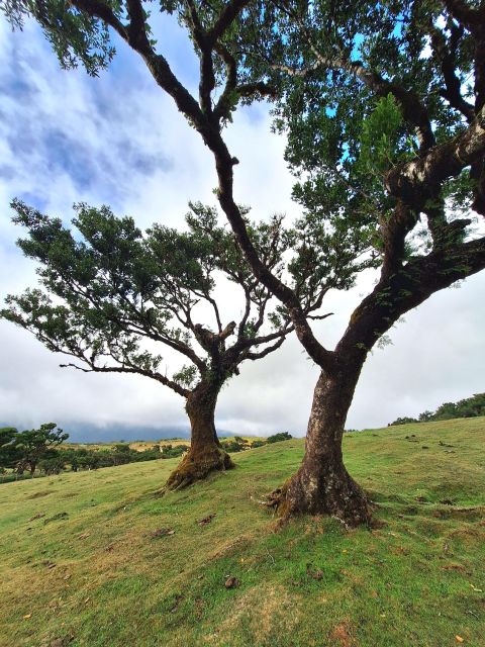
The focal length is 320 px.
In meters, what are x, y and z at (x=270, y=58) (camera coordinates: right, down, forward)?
(0.75, -7.19, 8.62)

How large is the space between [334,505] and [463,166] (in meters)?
6.53

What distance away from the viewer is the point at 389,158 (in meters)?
4.71

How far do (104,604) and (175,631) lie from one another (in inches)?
59.8

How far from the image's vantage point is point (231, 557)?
571cm

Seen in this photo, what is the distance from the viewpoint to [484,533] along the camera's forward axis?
19.2 feet

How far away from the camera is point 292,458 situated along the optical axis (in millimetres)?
13602

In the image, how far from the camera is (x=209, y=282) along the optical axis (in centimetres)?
1617

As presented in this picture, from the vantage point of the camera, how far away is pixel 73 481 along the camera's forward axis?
1772 cm

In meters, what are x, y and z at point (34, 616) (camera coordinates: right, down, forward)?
(-3.33, 4.69, 5.10)

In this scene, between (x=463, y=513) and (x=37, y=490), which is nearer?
(x=463, y=513)

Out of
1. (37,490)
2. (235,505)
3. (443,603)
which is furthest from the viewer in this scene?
(37,490)

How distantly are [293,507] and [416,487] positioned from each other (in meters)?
3.87

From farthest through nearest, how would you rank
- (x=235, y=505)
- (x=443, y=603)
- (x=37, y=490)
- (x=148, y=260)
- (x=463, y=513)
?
1. (x=37, y=490)
2. (x=148, y=260)
3. (x=235, y=505)
4. (x=463, y=513)
5. (x=443, y=603)

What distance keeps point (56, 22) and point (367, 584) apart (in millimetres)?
10371

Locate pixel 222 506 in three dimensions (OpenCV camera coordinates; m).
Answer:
(-0.53, 4.92, 8.54)

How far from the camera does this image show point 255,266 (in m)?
7.27

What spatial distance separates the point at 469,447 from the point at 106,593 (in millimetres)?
12223

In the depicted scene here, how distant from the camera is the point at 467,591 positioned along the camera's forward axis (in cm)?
443

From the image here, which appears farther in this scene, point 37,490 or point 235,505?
point 37,490

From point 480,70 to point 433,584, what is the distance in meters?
8.50

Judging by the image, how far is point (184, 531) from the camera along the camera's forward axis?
7492 millimetres

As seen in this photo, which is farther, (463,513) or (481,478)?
(481,478)
